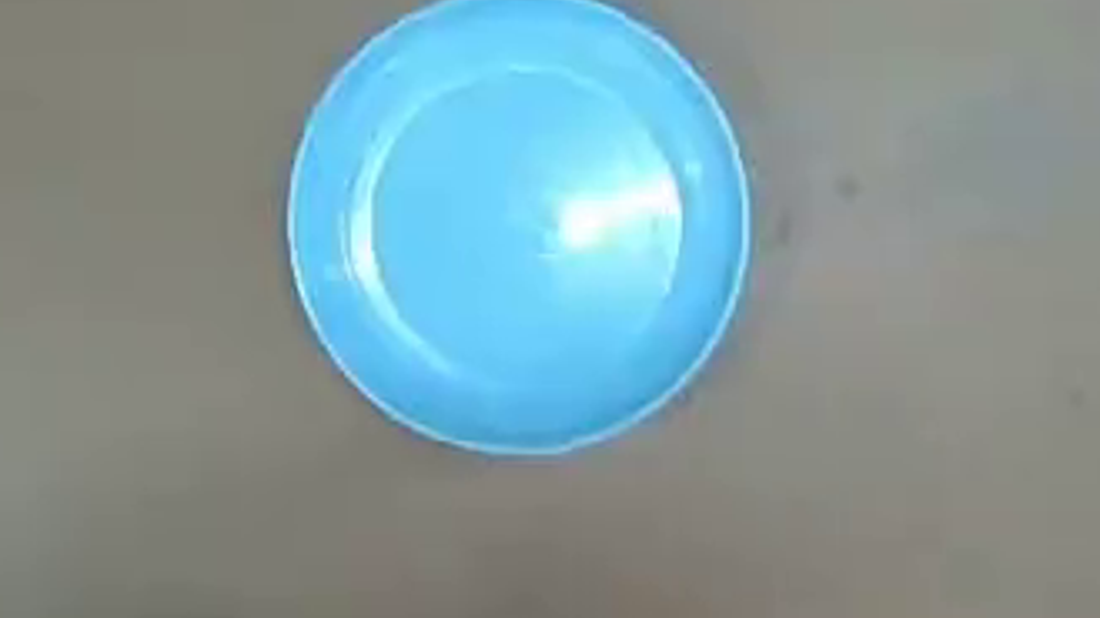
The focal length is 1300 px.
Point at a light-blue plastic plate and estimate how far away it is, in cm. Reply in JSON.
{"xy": [516, 178], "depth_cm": 56.6}
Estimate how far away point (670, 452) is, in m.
0.582
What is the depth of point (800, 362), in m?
0.577
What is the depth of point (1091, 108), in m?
0.564
